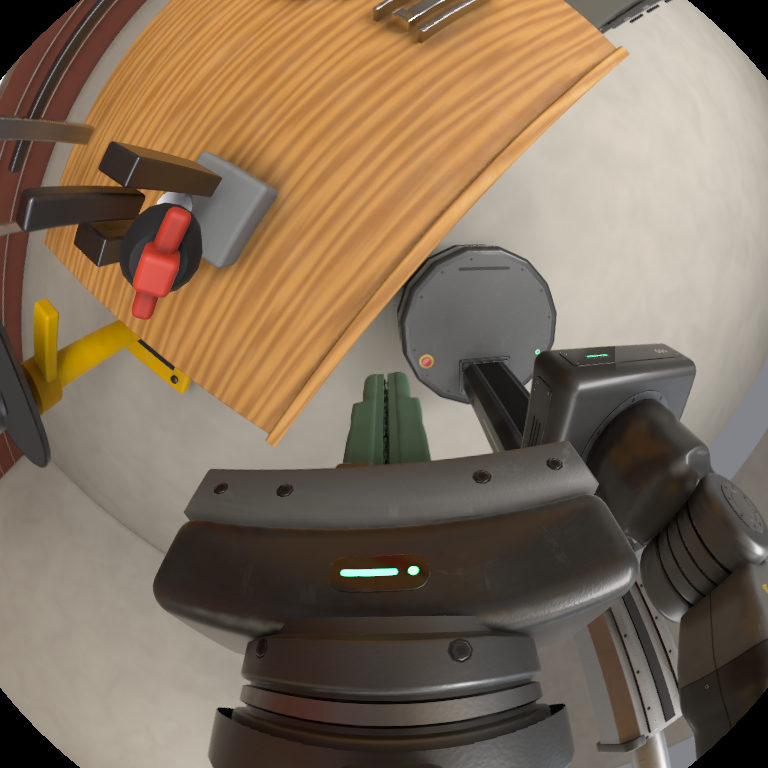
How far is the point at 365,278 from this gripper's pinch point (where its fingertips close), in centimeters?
24.8

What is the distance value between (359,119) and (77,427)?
112.40 inches

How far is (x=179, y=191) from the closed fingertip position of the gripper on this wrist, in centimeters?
25.4

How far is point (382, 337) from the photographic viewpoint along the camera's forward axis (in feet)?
3.86

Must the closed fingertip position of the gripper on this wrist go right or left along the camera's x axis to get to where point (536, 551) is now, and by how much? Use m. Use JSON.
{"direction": "right", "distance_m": 0.028}

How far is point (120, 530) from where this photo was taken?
2001 millimetres

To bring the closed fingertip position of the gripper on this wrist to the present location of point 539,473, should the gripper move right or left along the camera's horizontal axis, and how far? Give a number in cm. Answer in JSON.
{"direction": "right", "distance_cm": 3.7}

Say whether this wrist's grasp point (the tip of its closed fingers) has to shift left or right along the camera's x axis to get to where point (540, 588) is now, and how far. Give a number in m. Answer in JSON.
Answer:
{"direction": "right", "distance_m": 0.026}

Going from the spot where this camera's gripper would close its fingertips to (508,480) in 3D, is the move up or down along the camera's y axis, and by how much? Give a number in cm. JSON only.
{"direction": "down", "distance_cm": 2.1}

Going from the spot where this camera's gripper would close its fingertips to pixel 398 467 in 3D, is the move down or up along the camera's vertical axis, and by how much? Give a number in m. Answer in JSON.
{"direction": "down", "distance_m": 0.019}

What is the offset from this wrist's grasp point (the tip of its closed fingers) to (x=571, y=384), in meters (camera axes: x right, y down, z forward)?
(0.185, -0.002, 0.090)

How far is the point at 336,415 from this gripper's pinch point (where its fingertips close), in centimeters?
121.4

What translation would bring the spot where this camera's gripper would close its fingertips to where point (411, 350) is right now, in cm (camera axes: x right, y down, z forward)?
(8.6, -11.0, 77.3)

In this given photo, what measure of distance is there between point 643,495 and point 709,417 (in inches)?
111.28

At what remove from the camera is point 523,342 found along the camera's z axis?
0.92 meters

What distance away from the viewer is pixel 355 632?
0.03m

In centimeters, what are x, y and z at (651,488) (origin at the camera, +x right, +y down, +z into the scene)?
(26.6, 10.4, 19.4)

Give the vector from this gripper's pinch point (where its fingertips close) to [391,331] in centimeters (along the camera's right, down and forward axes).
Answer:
(2.8, -21.2, 100.2)

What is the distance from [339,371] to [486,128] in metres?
1.07

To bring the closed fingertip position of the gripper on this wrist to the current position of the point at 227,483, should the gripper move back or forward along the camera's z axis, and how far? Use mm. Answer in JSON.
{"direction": "back", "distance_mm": 90}
